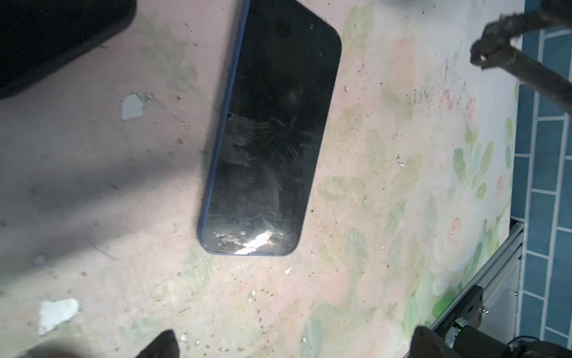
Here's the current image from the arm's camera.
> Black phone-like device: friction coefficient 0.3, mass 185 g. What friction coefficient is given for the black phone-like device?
0.3
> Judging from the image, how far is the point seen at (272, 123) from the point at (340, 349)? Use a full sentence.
A string stretched from the point seen at (272, 123) to the point at (340, 349) would measure 202 mm.
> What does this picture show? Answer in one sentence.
A dark, glossy smartphone-like device with a blue edge lies on a worn, floral-patterned surface, with dark objects around the edges of the view.
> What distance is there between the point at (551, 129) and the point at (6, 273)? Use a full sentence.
The 3D distance between the point at (551, 129) and the point at (6, 273) comes to 682 mm.
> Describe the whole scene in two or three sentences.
A black, shiny, phone-shaped device with a bluish rim lies on a pale surface with a faded pattern of flowers and leaves. The surface is worn, with chipped spots and small bits of debris on it. Dark objects show at the edges, and there is blue tile with light grout lines on the right.
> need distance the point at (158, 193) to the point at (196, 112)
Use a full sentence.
A straight line from the point at (158, 193) to the point at (196, 112) would be 45 mm long.
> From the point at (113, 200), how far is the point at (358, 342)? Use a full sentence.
The vector from the point at (113, 200) to the point at (358, 342) has a length of 243 mm.
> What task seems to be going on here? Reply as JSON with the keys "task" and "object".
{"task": "possibly approaching or handling the device on the surface", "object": "black phone-like device with a blue edge"}
